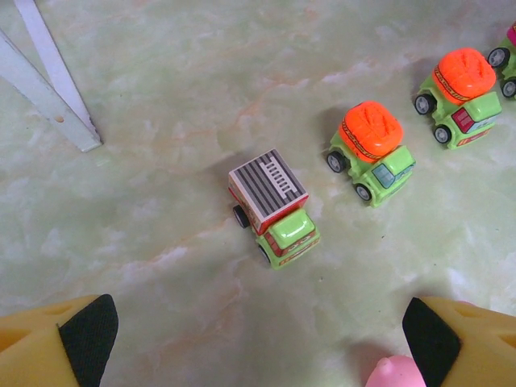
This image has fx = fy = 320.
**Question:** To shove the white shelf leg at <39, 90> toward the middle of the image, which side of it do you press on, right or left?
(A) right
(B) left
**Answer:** (B) left

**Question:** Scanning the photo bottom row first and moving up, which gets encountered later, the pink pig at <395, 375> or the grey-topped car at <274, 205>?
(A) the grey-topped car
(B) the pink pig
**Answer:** (A) the grey-topped car

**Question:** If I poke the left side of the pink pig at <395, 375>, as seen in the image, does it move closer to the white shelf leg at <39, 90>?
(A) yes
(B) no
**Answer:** (B) no

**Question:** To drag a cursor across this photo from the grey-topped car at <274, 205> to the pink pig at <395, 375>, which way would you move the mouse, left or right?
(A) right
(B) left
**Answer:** (A) right

